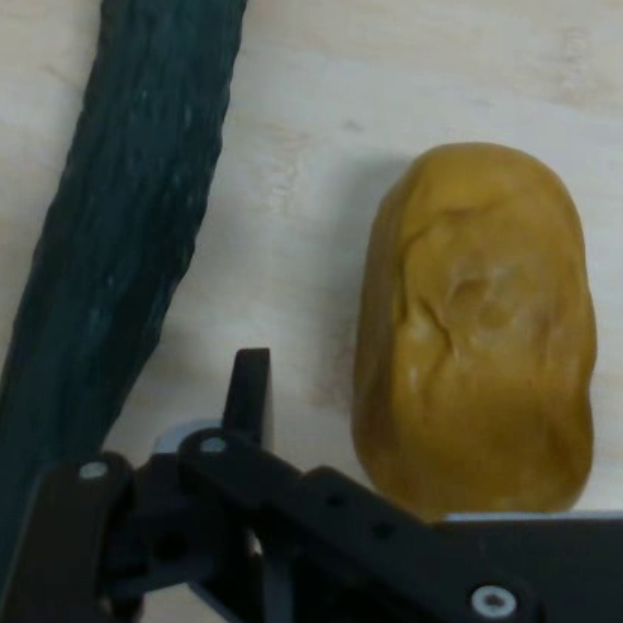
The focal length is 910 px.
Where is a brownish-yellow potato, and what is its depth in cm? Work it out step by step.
Pixel: (476, 325)
Endpoints: (357, 331), (596, 331)
Apparent span = 596 - 357 = 239 px
Actual span ~ 5.3 cm
Depth = focal length * actual span / apparent span = 910 * 5.3 / 239 = 20.2 cm
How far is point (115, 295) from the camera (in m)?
0.200
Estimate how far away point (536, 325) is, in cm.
18.9
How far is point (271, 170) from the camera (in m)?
0.240
